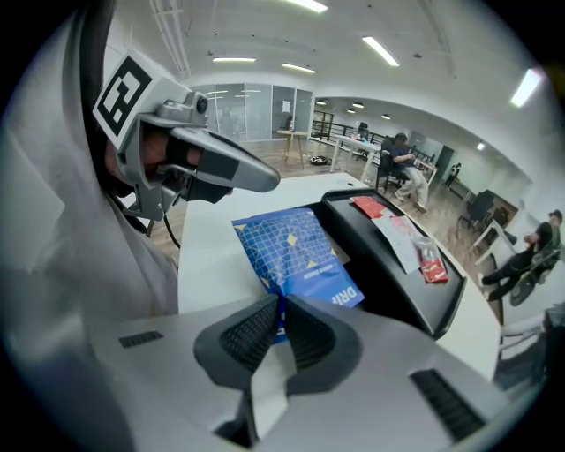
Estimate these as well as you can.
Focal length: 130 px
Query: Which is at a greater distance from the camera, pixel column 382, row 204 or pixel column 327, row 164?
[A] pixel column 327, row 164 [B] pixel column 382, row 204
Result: [A] pixel column 327, row 164
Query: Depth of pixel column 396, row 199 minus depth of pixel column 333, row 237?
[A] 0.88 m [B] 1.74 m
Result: [B] 1.74 m
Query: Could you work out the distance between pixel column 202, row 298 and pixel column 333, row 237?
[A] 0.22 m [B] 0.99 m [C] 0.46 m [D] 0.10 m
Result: [A] 0.22 m
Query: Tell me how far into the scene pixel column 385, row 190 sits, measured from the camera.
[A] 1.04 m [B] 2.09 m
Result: [B] 2.09 m
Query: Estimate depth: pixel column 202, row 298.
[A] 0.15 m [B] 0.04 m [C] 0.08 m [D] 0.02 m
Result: [A] 0.15 m
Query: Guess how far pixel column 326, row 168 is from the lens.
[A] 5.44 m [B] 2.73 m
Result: [B] 2.73 m
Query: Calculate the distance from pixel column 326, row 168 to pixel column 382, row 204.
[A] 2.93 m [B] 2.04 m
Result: [A] 2.93 m
